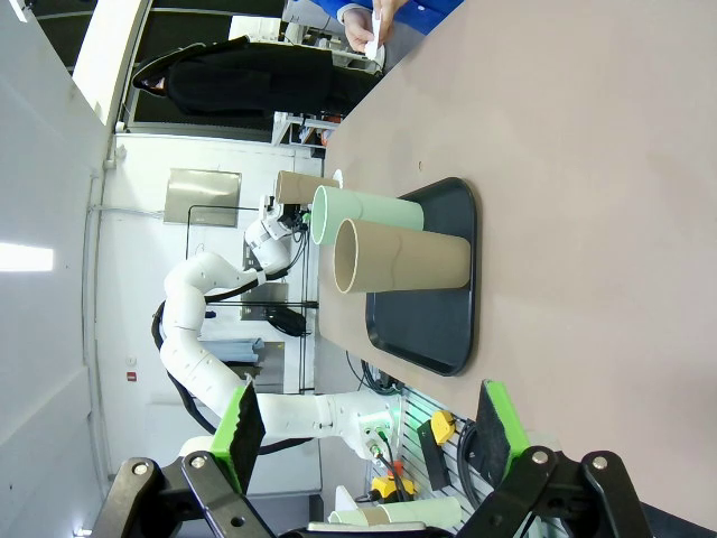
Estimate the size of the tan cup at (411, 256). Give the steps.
Physical span ≈ 16.8 cm
Endpoints: (334, 256), (471, 256)
Span in pixels = 471 − 334 = 137 px
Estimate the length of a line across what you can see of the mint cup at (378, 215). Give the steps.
Physical span ≈ 16.8 cm
Endpoints: (312, 215), (422, 215)
Span in pixels = 422 − 312 = 110 px
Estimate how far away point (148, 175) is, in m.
3.79
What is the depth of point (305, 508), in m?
4.49
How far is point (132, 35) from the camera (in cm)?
339.9
